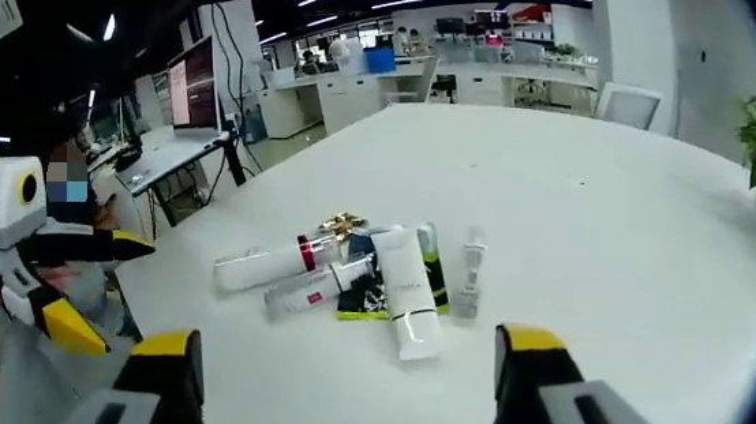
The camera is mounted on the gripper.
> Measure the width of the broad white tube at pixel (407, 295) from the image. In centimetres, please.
4.4 cm.
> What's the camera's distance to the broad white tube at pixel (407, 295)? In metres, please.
0.257 m.
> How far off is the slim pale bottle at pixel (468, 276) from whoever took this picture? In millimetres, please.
262 mm.
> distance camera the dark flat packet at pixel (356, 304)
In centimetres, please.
29.3 cm.
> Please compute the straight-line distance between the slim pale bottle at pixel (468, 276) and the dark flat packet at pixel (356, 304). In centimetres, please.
12.1 cm.
